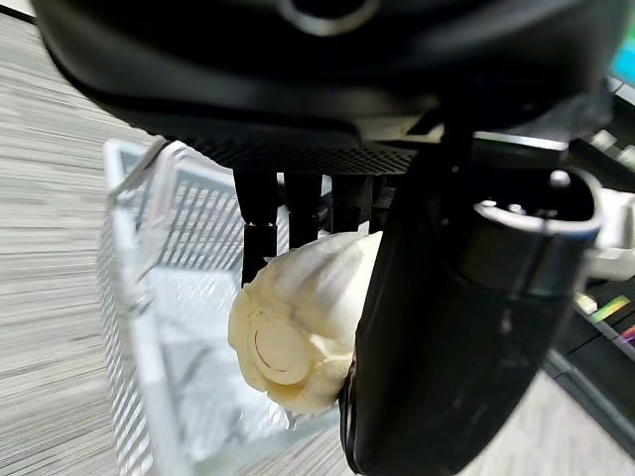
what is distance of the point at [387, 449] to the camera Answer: 7.6 cm.
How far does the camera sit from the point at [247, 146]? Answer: 6.9 cm.
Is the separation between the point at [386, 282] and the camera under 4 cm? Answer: No.
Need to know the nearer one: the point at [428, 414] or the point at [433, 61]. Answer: The point at [433, 61].
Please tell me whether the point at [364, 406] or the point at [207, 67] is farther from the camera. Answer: The point at [364, 406].
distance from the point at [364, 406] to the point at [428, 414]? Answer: 1.8 cm.
